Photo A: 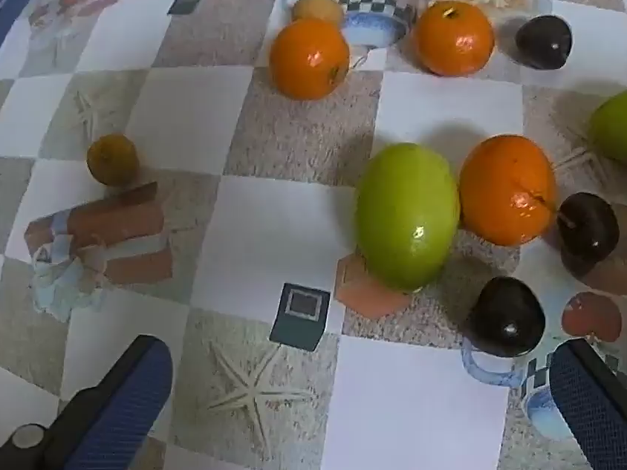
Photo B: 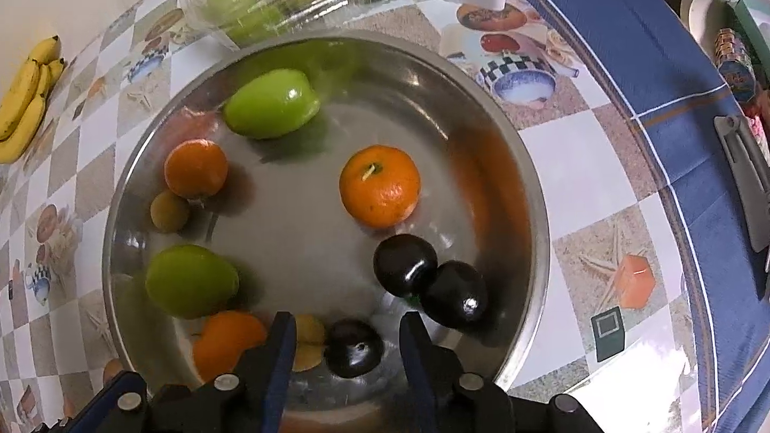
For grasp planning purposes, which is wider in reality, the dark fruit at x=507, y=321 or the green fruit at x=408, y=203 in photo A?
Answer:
The green fruit
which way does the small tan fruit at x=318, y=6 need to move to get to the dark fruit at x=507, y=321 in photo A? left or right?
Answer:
Right
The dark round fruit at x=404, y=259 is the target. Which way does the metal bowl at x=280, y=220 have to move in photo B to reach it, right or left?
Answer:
Right
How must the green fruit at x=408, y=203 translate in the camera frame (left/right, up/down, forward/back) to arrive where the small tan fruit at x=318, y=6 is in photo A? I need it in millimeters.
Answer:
36 millimetres to the left, 97 millimetres up and 55 millimetres forward
